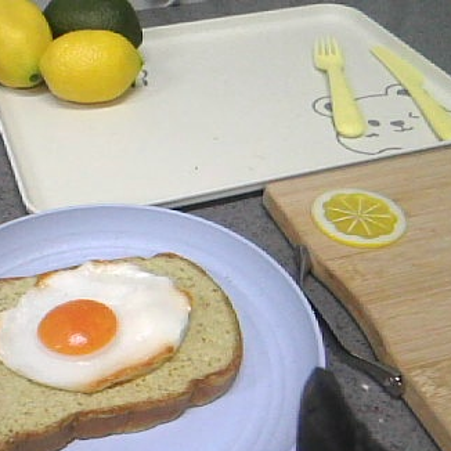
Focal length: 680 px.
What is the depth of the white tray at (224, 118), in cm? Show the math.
Physical size ≈ 37.6 cm
Opposite edges: (7, 150), (428, 62)
Apparent size = √((428 - 7)² + (150 - 62)²) = 430 px
Depth = focal length × physical size / apparent size = 680 × 37.6 / 430 = 59.5 cm
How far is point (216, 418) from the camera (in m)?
0.34
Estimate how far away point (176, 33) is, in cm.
65.9
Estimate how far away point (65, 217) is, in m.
0.42
